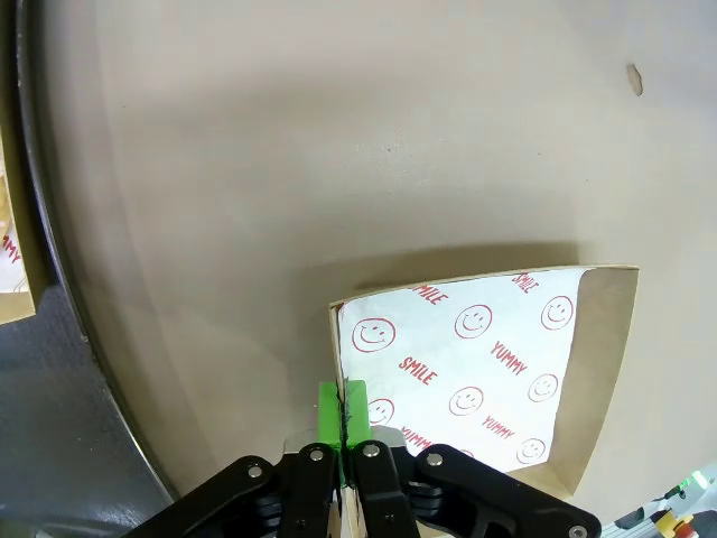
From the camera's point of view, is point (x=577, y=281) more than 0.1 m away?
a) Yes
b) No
a
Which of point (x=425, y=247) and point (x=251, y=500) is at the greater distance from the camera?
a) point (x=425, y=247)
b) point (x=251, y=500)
a
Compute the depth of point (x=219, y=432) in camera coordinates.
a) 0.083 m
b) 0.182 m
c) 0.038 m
b
